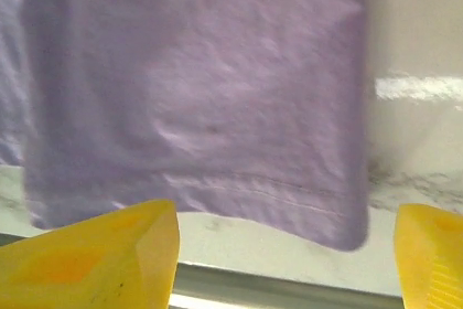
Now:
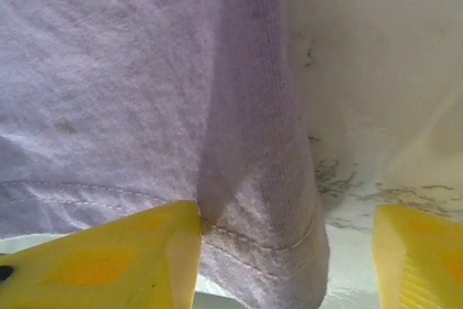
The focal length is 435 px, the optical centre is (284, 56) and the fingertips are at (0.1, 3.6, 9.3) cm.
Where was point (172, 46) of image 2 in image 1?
[301, 80]
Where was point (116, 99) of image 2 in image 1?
[253, 111]
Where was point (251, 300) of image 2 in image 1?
[323, 238]
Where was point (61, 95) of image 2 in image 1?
[218, 107]
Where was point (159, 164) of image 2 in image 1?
[272, 154]
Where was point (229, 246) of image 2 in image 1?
[315, 200]
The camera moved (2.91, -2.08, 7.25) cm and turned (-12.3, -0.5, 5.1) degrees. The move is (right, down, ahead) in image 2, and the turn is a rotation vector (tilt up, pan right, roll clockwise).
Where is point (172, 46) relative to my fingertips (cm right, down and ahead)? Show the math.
Same point in image 1: (301, 80)
Lens distortion: small
Corrected for the turn = (301, 80) rotated by (12.3, 0.5, -5.1) degrees = (303, -16)
Parallax in x = 303 - 172 = 131 px
Pixels from centre = 303 - 284 = 19 px
Depth = (focal length * move right - pixels from centre * move ahead) / parallax = (435 * 2.91 - 19 * 7.25) / 131 = (1265.85 - 137.75) / 131 = 1128.1 / 131 = 8.6 cm
Right of the camera = (x - centre x) * depth / focal length = (172 - 284) * 8.6 / 435 = -2.2 cm
Down from the camera = (y - centre y) * depth / focal length = (46 - 56) * 8.6 / 435 = -0.2 cm
From the fingertips = (right, down, depth) - fingertips = (-2.2, -0.2, 8.6) - (0.1, 3.6, 9.3) = (-2.3, -3.8, -0.7) cm
Between the fingers? no
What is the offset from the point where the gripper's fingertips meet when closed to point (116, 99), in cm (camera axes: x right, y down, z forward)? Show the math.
Same point in image 1: (253, 111)
Lens distortion: small
Corrected for the turn = (253, 111) rotated by (12.3, 0.5, -5.1) degrees = (258, 20)
Parallax in x = 258 - 116 = 142 px
Pixels from centre = 258 - 284 = -26 px
Depth = (focal length * move right - pixels from centre * move ahead) / parallax = (435 * 2.91 - (-26) * 7.25) / 142 = (1265.85 - (-188.5)) / 142 = 1454.35 / 142 = 10.2 cm
Right of the camera = (x - centre x) * depth / focal length = (116 - 284) * 10.2 / 435 = -3.9 cm
Down from the camera = (y - centre y) * depth / focal length = (99 - 56) * 10.2 / 435 = 1.0 cm
From the fingertips = (right, down, depth) - fingertips = (-3.9, 1.0, 10.2) - (0.1, 3.6, 9.3) = (-4.0, -2.6, 0.9) cm
Between the fingers? no
